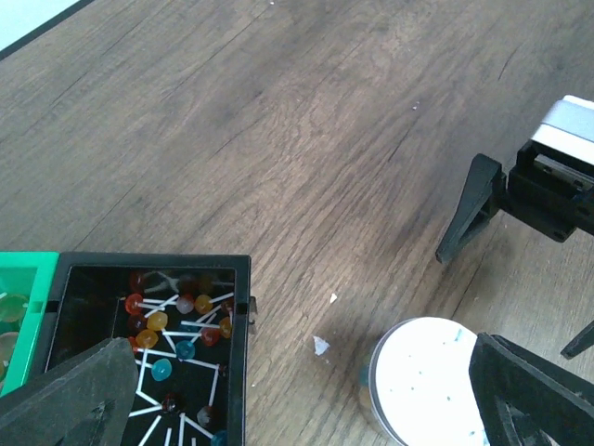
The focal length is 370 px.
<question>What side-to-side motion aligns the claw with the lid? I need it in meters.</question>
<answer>right: 0.075 m</answer>
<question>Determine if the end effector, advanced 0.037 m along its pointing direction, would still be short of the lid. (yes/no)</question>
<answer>yes</answer>
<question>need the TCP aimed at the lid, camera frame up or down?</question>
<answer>down</answer>
